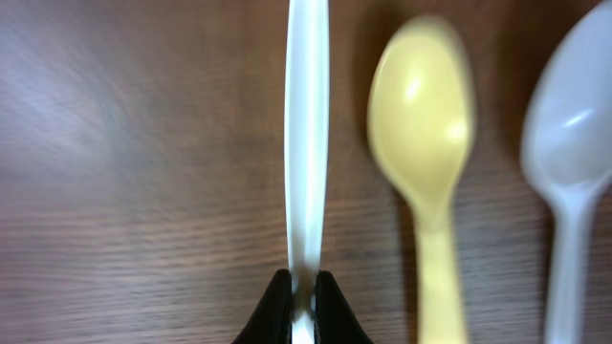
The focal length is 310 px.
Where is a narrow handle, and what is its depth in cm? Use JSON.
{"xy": [443, 330], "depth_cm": 13.0}
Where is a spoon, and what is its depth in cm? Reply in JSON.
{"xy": [422, 95], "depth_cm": 9.6}
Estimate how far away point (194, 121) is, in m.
0.110
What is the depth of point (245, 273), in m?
0.127
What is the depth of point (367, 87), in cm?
10.8
